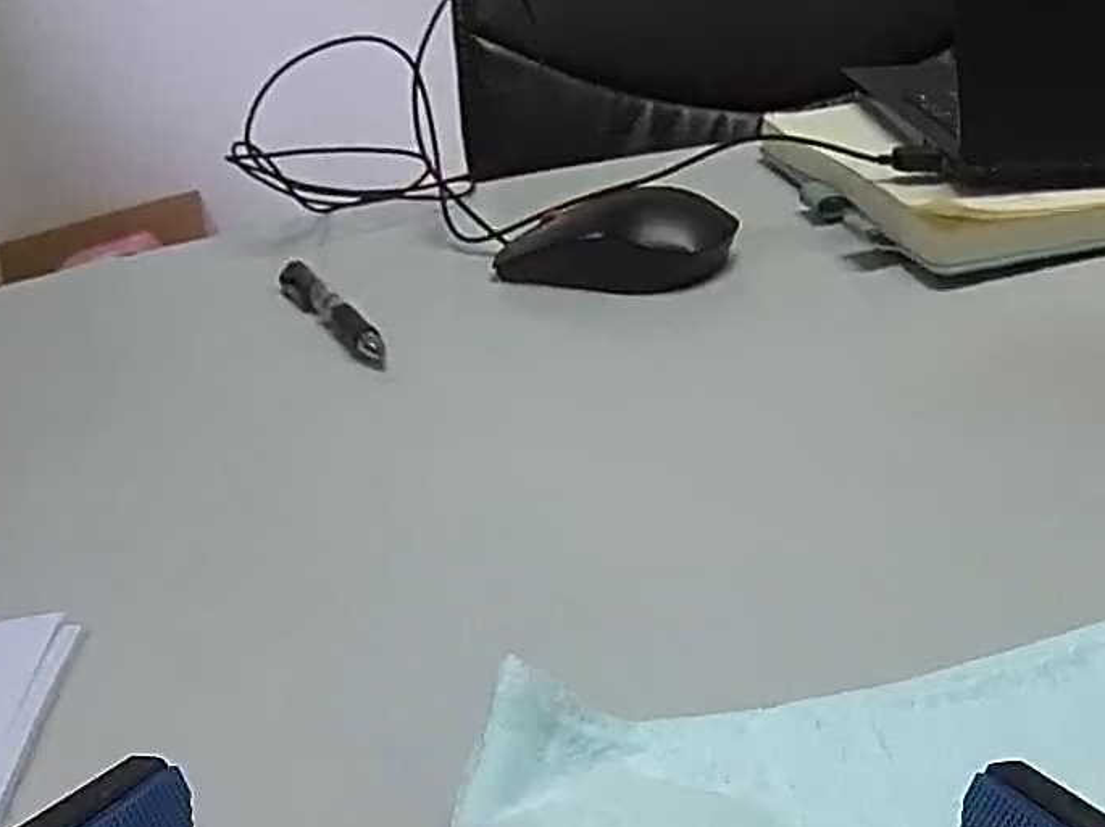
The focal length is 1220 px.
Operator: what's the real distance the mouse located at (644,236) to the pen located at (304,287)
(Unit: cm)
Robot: 16.3 cm
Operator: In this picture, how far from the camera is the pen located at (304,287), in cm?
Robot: 54.3 cm
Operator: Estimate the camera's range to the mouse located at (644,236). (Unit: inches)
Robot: 19.3 in
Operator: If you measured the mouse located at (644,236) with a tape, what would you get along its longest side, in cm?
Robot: 9.7 cm
